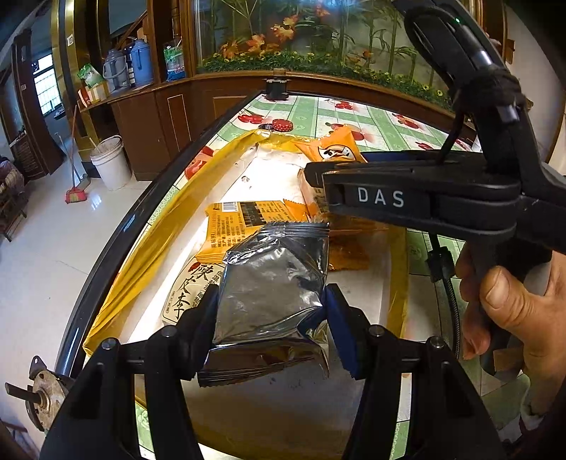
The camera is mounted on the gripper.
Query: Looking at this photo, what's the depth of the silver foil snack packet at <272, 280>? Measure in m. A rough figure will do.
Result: 0.11 m
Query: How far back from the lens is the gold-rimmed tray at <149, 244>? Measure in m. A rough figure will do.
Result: 0.15 m
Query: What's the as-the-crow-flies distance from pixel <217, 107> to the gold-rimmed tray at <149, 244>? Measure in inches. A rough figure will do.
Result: 52 in
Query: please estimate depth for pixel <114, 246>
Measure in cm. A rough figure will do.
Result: 18 cm
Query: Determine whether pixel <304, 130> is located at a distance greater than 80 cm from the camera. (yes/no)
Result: no
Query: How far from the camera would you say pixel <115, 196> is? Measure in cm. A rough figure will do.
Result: 141 cm
